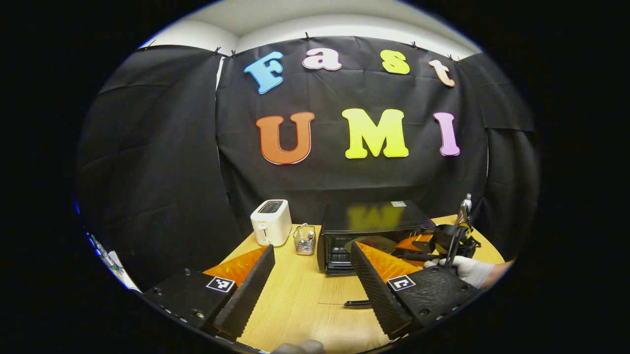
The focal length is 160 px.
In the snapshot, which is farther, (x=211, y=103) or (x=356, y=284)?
(x=211, y=103)

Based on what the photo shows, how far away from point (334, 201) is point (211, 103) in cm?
86.5

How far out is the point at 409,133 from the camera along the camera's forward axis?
2.166 feet

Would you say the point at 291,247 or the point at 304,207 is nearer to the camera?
the point at 291,247

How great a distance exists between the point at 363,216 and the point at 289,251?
31.1 centimetres

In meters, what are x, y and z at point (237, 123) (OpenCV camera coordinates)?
(-0.405, -0.337, 0.711)

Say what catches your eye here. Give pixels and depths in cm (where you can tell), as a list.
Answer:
- light wooden table (295, 295): 31.6 cm
- small wire basket (305, 240)
- black electric oven (377, 231): 33.5 cm
- white two-slot toaster (270, 222): 50.9 cm

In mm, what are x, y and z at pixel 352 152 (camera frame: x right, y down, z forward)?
(182, -145, 716)

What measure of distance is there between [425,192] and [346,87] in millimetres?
749

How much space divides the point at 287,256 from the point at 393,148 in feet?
2.33

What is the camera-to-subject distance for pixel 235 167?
75.4 centimetres

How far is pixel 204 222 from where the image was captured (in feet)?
1.94

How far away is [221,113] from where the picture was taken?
0.68m

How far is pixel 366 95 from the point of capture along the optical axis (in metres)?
0.67

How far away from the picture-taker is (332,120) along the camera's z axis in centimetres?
70.4

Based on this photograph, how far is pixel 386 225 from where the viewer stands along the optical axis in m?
0.35

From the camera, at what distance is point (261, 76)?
0.68m

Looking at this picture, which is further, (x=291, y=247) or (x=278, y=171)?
(x=278, y=171)
